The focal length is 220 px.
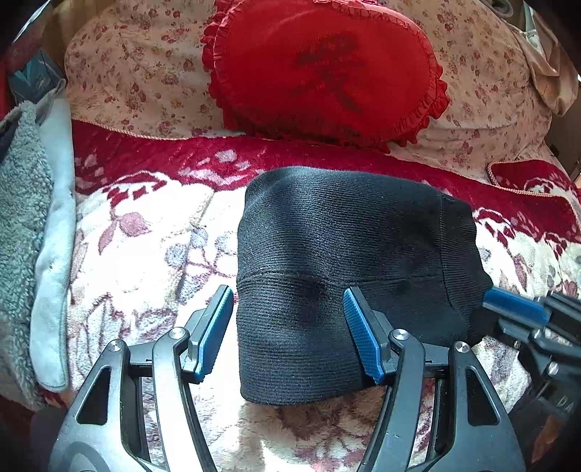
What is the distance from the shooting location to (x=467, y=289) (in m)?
0.127

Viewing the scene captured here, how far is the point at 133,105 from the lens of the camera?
33.9cm

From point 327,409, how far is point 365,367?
81 mm

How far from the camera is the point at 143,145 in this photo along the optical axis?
0.296 meters

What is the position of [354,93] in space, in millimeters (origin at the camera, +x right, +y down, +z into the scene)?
(99, -213, 269)

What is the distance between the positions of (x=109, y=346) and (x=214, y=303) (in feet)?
0.179

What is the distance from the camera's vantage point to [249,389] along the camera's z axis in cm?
9.0

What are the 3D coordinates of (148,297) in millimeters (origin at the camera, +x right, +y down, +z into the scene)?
(-114, 49, 152)

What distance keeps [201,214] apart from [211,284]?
71mm

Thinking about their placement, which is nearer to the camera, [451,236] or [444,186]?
[451,236]

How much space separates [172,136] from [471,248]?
1.628ft

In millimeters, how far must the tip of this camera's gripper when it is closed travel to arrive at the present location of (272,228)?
41

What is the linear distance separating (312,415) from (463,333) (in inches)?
4.82

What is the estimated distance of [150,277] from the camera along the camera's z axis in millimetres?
163

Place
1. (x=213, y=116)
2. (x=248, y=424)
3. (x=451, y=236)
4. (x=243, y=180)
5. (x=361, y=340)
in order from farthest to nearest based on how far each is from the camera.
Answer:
1. (x=213, y=116)
2. (x=243, y=180)
3. (x=451, y=236)
4. (x=248, y=424)
5. (x=361, y=340)

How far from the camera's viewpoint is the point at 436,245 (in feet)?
0.467

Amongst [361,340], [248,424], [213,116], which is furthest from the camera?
[213,116]

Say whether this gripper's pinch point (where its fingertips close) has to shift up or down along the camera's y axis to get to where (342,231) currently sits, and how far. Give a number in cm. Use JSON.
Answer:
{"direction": "up", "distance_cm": 3.9}

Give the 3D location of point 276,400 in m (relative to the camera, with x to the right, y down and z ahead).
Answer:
(-0.005, 0.074, 0.082)

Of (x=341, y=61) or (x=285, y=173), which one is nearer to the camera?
(x=285, y=173)

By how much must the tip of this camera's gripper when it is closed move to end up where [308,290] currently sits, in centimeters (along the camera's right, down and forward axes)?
(1.1, -0.8, -1.7)

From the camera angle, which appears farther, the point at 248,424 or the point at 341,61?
the point at 341,61

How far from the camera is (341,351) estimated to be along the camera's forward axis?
0.095 metres

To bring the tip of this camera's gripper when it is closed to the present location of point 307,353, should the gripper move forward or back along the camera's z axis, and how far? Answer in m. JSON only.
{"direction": "back", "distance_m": 0.036}

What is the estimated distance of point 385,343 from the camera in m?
0.072

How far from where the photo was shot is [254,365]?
95 millimetres

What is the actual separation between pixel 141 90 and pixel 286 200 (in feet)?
1.532
